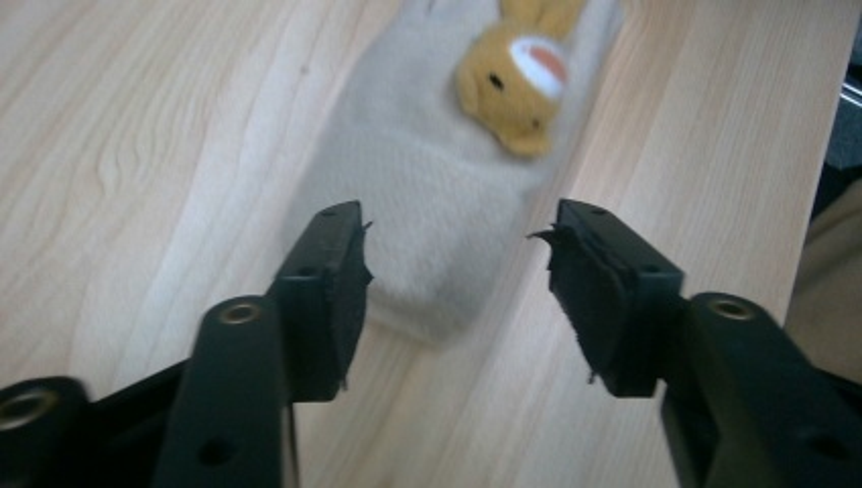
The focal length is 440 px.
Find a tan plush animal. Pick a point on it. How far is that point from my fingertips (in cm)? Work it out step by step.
Where the fingertips would meet: at (450, 225), depth ≈ 10.8 cm
Tan plush animal: at (511, 76), depth ≈ 14.0 cm
Ahead = object depth − fingertip depth = 14.0 − 10.8 = 3.2 cm
Right of the fingertips ≈ 2.1 cm
Down from the fingertips ≈ -4.9 cm
Total distance = √(ahead² + right² + down²) = √(3.2² + 2.1² + (-4.9)²) = 6.2 cm
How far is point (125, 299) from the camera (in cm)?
16.6
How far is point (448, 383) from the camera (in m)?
0.169
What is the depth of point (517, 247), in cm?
18.5
